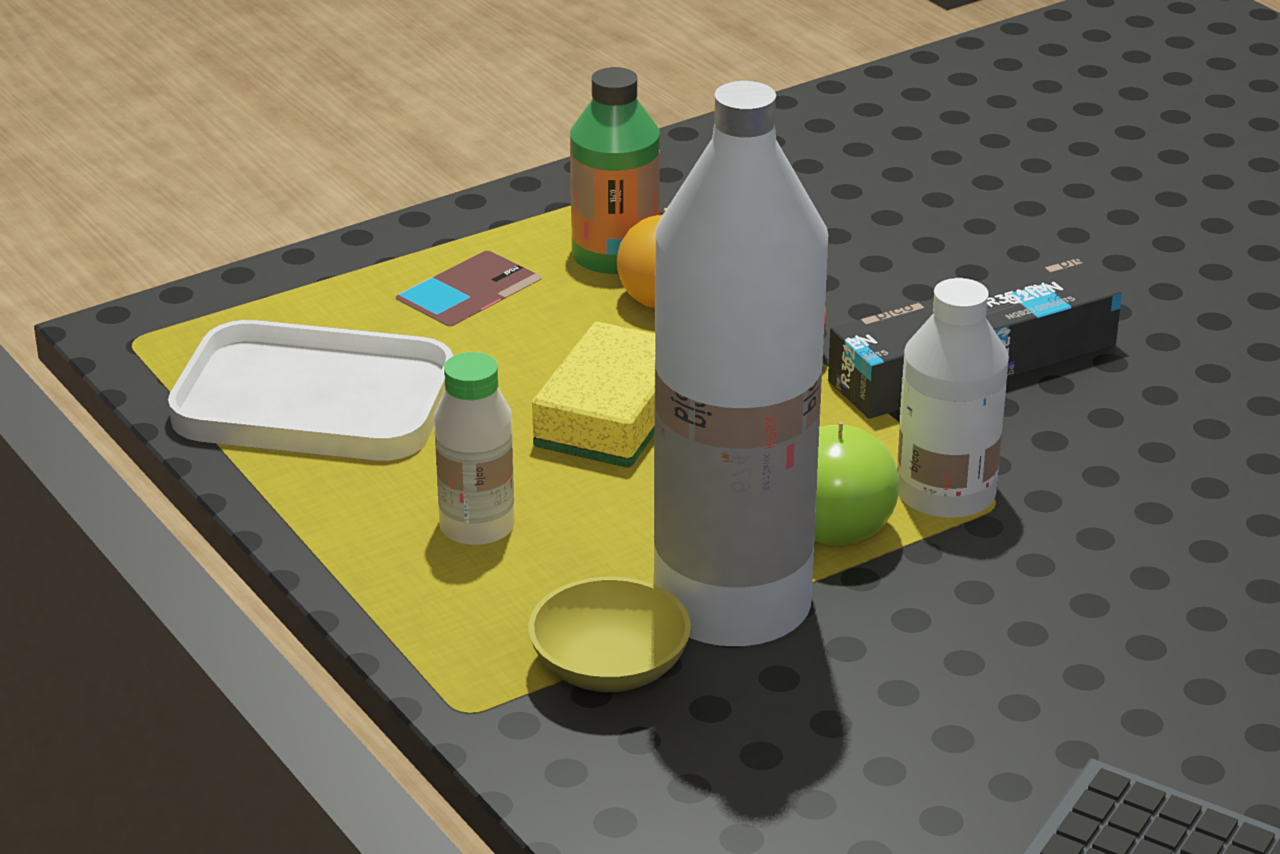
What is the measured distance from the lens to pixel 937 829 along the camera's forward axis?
134.1 cm

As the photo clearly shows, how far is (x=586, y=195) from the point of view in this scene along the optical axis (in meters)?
1.766

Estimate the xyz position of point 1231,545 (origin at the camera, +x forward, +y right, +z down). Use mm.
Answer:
(1540, 339, 68)

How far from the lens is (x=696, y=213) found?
1338 millimetres

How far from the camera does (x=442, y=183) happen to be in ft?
10.735

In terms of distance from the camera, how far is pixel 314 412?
64.84 inches

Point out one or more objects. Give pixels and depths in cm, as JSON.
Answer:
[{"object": "bottle", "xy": [612, 169], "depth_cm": 174.8}, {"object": "bowl", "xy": [609, 632], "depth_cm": 146.4}]

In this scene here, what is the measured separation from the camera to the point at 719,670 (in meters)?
1.445

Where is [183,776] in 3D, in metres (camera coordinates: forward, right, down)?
(0.748, -0.127, 0.097)

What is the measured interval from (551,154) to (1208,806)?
2105 millimetres

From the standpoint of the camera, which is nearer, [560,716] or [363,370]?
[560,716]

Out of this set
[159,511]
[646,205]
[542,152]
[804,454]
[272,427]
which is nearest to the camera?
[804,454]

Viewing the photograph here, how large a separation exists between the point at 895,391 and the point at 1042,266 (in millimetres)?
213

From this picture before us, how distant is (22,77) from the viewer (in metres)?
3.511

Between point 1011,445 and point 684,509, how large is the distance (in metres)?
0.287

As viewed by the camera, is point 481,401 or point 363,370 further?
point 363,370

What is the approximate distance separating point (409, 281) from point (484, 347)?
0.323 ft

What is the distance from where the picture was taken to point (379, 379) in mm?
1678
